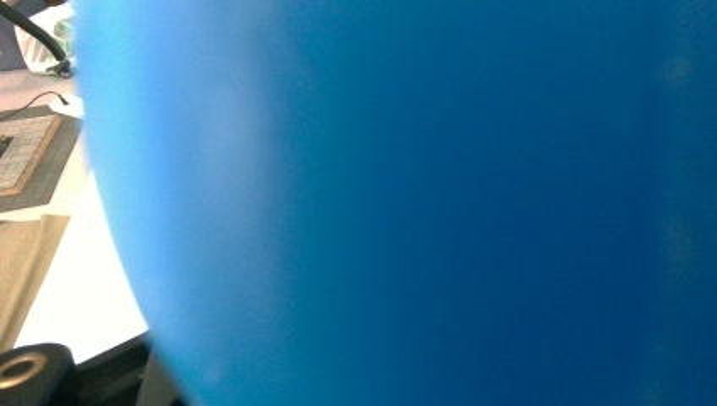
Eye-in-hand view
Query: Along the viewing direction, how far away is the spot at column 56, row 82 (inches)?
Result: 66.5 inches.
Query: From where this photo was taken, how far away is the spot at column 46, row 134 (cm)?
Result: 142.2 centimeters.
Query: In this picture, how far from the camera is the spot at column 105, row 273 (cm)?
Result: 19.1 centimeters.
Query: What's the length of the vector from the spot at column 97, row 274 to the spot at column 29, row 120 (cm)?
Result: 180.3 centimeters.
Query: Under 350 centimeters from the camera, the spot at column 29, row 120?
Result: Yes.
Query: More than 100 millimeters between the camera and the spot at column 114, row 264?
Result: Yes.
